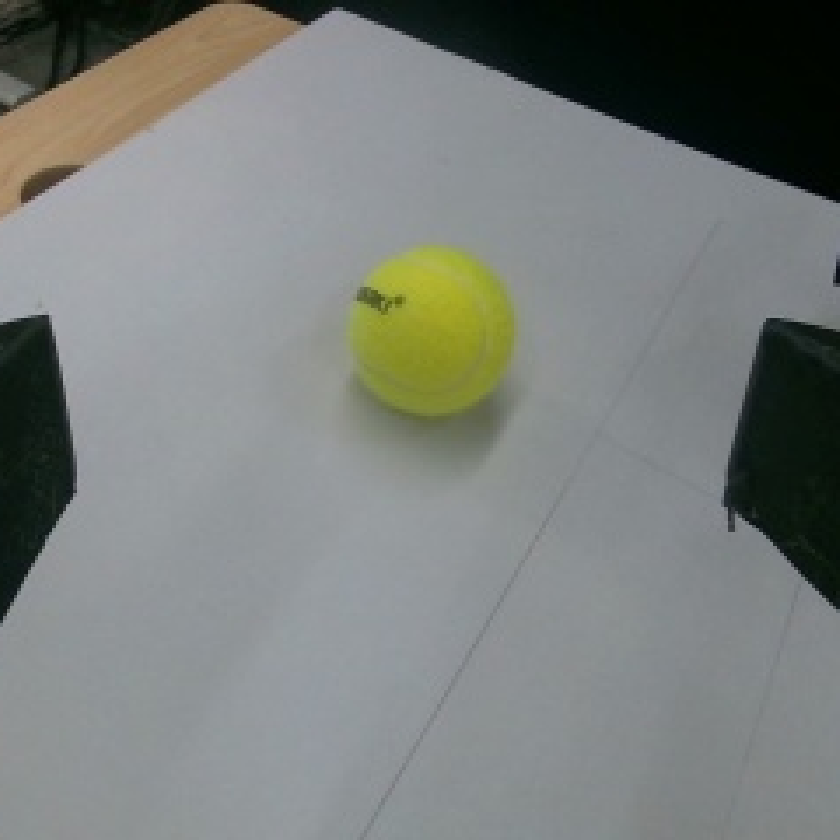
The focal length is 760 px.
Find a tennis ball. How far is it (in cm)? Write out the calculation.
Pixel: (432, 330)
Opposite edges: (430, 246), (430, 414)
Apparent span = 414 - 246 = 168 px
True span: about 6.4 cm
Distance from the camera = focal length * true span / apparent span = 760 * 6.4 / 168 = 29.0 cm
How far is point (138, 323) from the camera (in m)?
0.341
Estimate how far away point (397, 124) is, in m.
0.461
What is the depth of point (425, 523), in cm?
29.1
